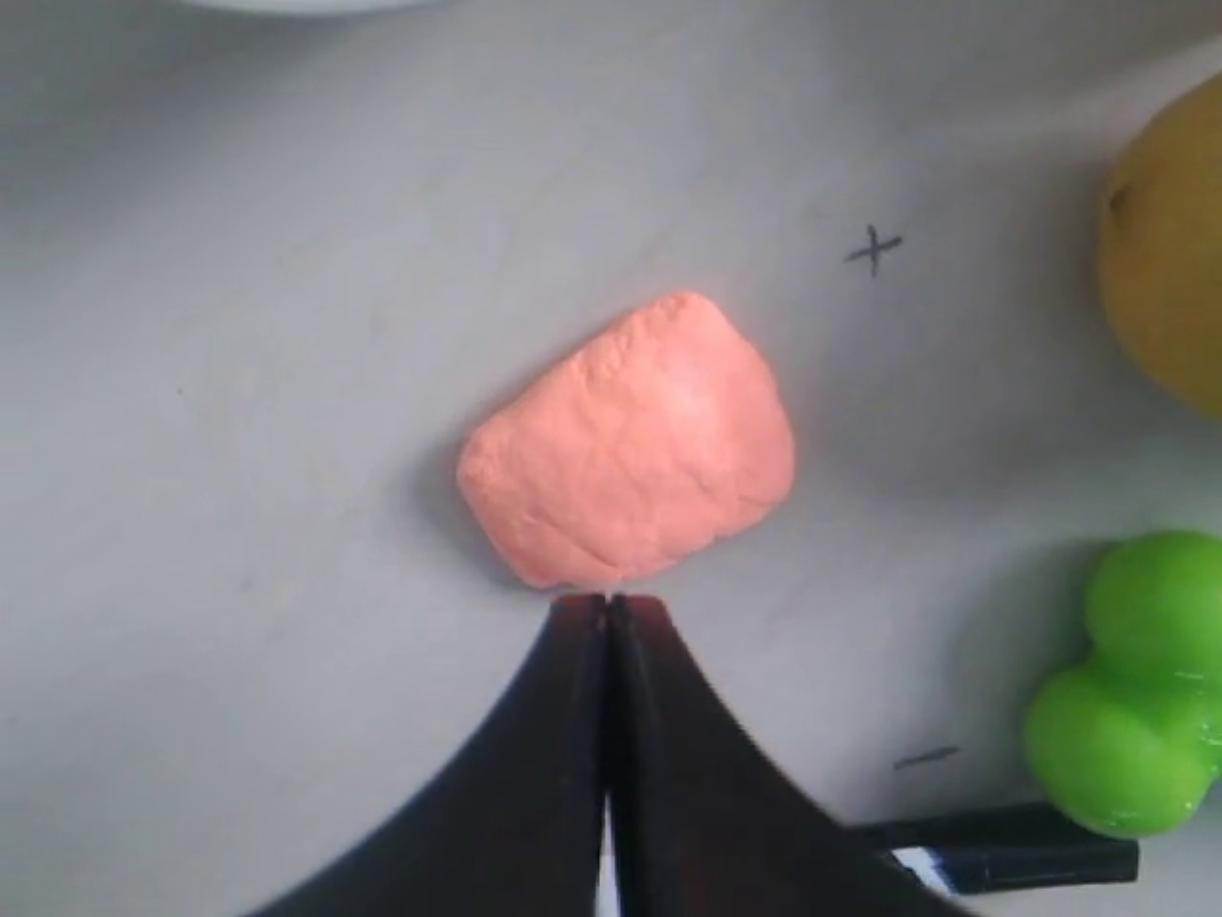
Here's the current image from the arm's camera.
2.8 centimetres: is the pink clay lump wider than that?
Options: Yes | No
Yes
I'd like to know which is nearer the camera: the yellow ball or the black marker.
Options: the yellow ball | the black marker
the yellow ball
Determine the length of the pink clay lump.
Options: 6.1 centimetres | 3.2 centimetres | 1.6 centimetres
6.1 centimetres
